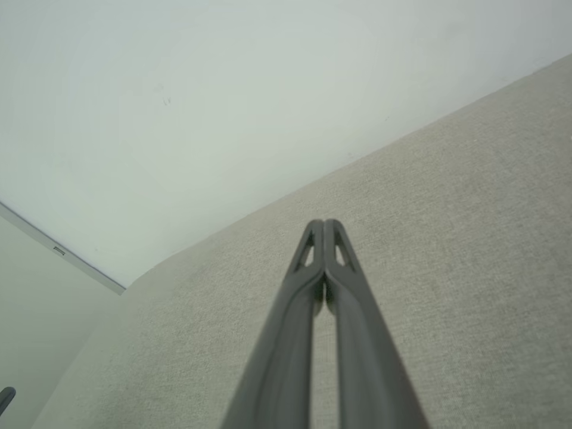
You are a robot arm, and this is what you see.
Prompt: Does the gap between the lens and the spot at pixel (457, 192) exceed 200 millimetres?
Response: Yep

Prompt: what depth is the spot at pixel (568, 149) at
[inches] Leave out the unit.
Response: 8.7

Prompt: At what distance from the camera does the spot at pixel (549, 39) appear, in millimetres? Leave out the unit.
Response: 431

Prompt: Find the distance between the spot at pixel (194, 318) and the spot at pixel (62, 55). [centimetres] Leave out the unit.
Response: 65.2

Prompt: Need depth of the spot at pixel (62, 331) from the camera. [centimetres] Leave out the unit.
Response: 107.9

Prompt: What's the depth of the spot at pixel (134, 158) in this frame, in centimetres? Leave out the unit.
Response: 78.4

